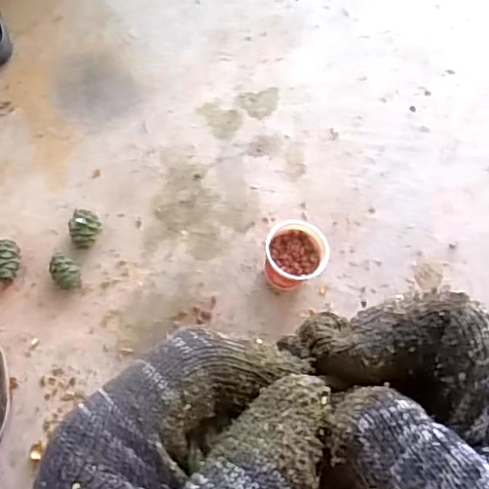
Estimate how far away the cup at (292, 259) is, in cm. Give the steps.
Edges: (290, 219), (290, 290)
Actual size ≈ 9.0 cm
Size in pixels = 290 - 219 = 71 px
Focal length ≈ 580 px
Depth = focal length · actual size / size in pixels = 580 · 9.0 / 71 = 73.5 cm
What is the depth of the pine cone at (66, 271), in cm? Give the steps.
Edges: (63, 253), (63, 290)
Actual size ≈ 4.7 cm
Size in pixels = 290 - 253 = 37 px
Depth = focal length · actual size / size in pixels = 580 · 4.7 / 37 = 73.7 cm
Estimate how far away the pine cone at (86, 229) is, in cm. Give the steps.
Edges: (84, 209), (84, 249)
Actual size ≈ 5.3 cm
Size in pixels = 249 - 209 = 40 px
Depth = focal length · actual size / size in pixels = 580 · 5.3 / 40 = 76.8 cm
